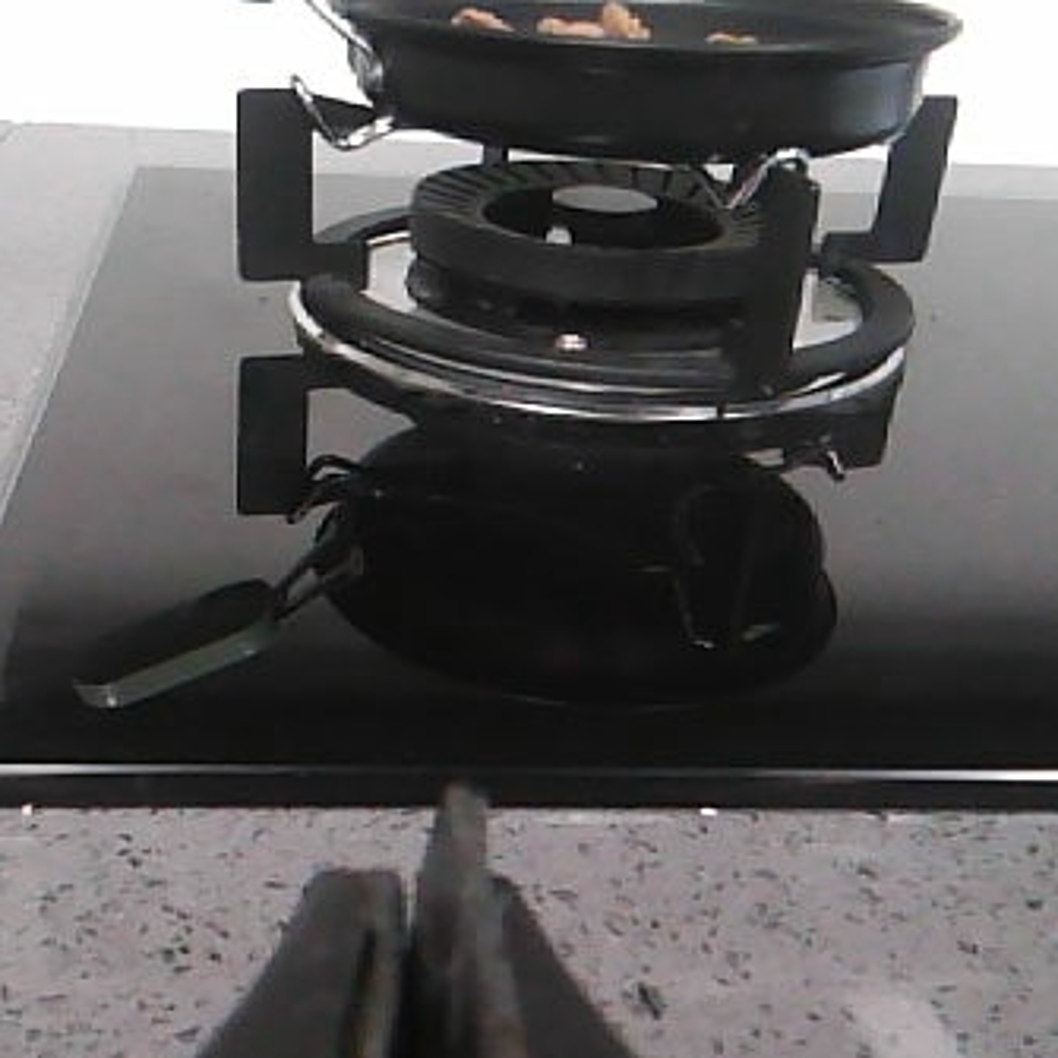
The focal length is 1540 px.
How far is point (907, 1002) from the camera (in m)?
0.210
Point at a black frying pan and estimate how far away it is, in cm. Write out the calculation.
Location: (829, 77)
Opposite edges: (377, 54), (919, 82)
Apparent size = √((919 - 377)² + (82 - 54)²) = 543 px
Actual size ≈ 13.1 cm
Distance = focal length · actual size / apparent size = 1540 · 13.1 / 543 = 37.2 cm
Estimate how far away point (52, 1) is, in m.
0.667
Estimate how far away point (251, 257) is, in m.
0.423
